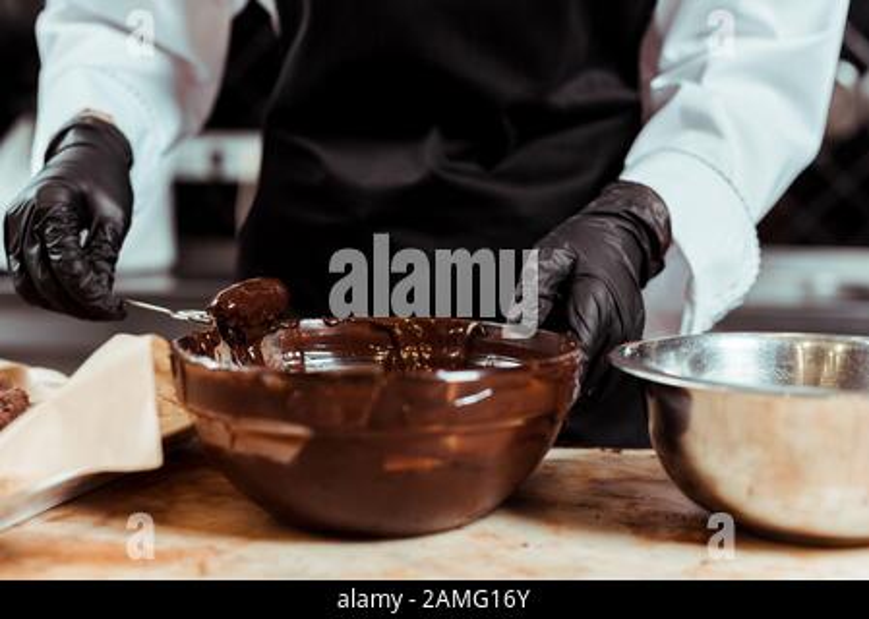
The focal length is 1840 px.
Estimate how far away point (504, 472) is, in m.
1.05
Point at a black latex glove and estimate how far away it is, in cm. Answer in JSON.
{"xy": [604, 269], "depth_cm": 122.3}
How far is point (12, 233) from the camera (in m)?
1.38
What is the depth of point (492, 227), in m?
1.47
